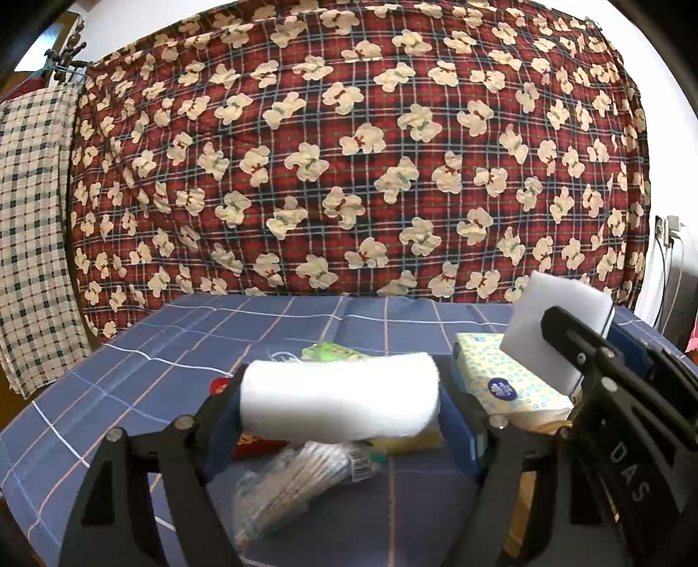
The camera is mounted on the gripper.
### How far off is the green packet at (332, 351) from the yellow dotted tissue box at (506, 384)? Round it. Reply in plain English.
The distance of the yellow dotted tissue box at (506, 384) from the green packet at (332, 351) is about 0.17 m.

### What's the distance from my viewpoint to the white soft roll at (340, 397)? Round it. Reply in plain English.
From the viewpoint of this photo, the white soft roll at (340, 397) is 0.09 m away.

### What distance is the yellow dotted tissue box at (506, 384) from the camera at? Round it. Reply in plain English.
The yellow dotted tissue box at (506, 384) has a depth from the camera of 0.18 m.

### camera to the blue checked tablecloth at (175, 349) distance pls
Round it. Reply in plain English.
The camera sees the blue checked tablecloth at (175, 349) at a depth of 0.32 m.

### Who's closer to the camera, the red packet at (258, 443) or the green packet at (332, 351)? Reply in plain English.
Out of the red packet at (258, 443) and the green packet at (332, 351), closest to the camera is the red packet.

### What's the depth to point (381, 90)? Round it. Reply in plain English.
The range from the camera to point (381, 90) is 0.36 m.

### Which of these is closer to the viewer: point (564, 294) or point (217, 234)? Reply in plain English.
Between point (217, 234) and point (564, 294), the nearer to the camera turns out to be point (564, 294).

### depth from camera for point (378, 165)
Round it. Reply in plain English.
Seen from the camera, point (378, 165) lies at a depth of 0.41 m.

